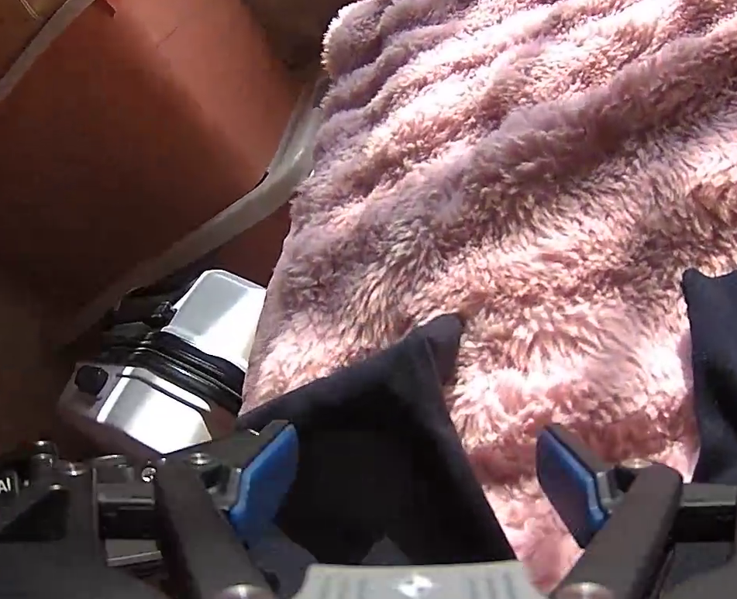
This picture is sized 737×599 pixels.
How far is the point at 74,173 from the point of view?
76.0cm

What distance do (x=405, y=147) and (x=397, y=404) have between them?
19.6 cm

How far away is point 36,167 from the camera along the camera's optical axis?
742mm

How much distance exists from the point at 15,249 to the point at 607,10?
93.4cm

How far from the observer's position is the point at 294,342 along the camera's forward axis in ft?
0.971

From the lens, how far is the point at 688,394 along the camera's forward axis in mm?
152

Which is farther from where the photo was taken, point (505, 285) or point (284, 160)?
point (284, 160)

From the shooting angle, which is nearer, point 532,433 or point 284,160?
point 532,433

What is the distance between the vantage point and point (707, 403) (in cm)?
14.5

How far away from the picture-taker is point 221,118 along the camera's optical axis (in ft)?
2.525

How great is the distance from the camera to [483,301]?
228 millimetres

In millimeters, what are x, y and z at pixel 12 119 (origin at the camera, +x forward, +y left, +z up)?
(672, 499, 246)

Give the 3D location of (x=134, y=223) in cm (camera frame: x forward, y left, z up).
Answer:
(83.3, 35.8, 11.4)

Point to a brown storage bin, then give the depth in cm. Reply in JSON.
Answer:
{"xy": [115, 115], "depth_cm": 70.4}

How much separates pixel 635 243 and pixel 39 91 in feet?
2.453

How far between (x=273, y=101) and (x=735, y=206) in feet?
2.752

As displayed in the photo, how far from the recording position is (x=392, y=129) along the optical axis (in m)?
0.347

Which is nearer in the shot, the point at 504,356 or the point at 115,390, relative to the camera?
the point at 504,356
